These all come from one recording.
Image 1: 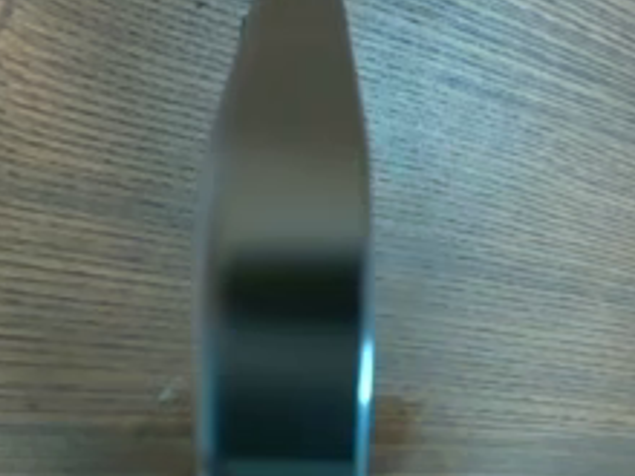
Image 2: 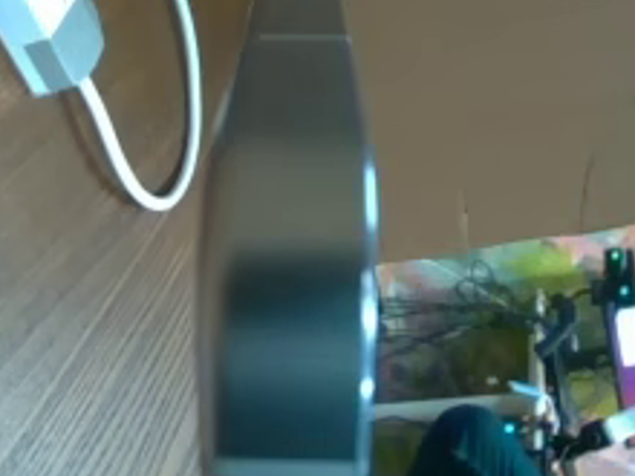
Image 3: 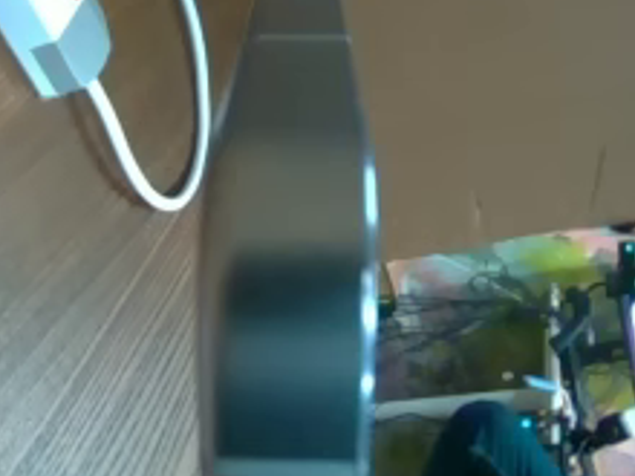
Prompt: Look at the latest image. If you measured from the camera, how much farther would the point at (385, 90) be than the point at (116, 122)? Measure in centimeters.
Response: 40.9

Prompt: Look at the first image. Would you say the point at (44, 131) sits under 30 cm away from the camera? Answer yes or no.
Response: Yes.

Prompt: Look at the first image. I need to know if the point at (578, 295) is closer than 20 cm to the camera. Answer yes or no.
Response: No.

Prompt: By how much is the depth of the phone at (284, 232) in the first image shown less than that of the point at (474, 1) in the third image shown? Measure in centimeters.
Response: 77.7

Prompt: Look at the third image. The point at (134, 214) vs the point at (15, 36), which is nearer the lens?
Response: point at (15, 36)

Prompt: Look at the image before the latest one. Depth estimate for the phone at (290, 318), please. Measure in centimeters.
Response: 5.6

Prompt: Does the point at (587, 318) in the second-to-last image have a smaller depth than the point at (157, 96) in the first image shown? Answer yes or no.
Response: No.

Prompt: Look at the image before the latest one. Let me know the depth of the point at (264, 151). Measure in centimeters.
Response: 6.1

